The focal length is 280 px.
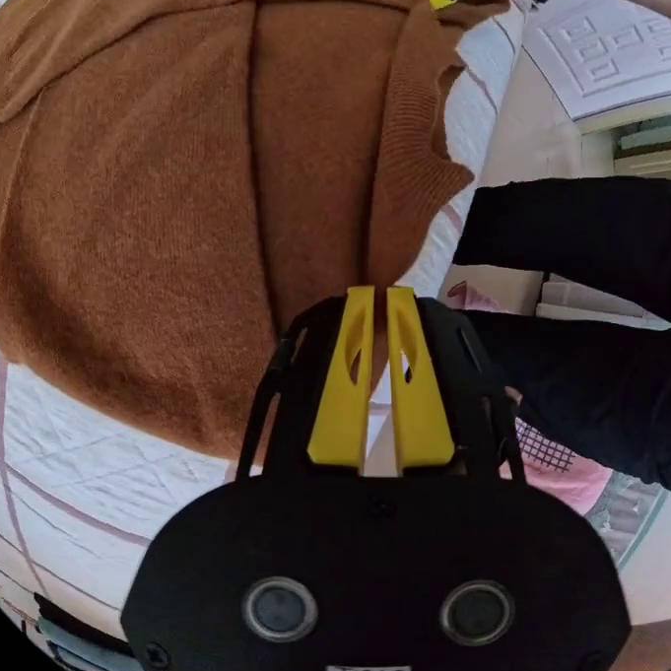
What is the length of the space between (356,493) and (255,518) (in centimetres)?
2.2

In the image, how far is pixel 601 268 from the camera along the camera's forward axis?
0.730 ft

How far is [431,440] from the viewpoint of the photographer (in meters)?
0.068

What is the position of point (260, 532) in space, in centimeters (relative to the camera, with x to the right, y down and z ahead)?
(-1.6, 4.1, 5.0)

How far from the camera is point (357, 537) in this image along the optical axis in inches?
1.88

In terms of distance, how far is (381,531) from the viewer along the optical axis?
0.048m

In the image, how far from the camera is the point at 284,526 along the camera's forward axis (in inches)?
1.99

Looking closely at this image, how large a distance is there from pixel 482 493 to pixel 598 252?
0.340 m

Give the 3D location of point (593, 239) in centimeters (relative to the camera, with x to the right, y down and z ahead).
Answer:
(29.6, -10.0, 21.5)

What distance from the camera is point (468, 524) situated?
4.6 cm

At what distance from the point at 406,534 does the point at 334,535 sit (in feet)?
0.046

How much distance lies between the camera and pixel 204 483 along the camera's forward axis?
0.178m

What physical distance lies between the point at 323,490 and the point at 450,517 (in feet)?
0.089

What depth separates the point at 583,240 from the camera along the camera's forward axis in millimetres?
226

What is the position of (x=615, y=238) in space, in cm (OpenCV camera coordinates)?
(30.7, -9.5, 19.0)

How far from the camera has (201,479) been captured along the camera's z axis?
17.6 centimetres
